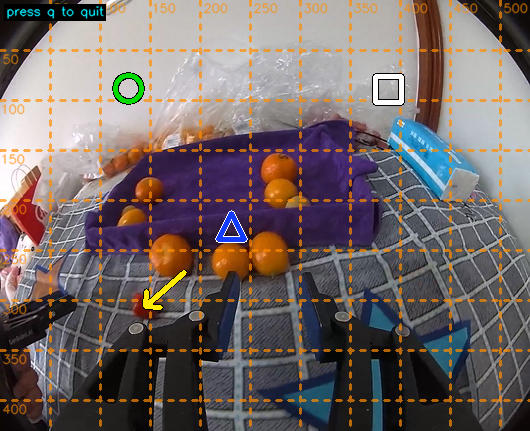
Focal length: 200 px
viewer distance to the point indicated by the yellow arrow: 133 millimeters
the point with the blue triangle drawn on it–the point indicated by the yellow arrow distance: 102 millimeters
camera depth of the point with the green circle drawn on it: 347 millimeters
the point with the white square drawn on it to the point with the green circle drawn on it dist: 623 millimeters
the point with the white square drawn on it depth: 303 millimeters
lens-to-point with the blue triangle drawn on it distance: 172 millimeters
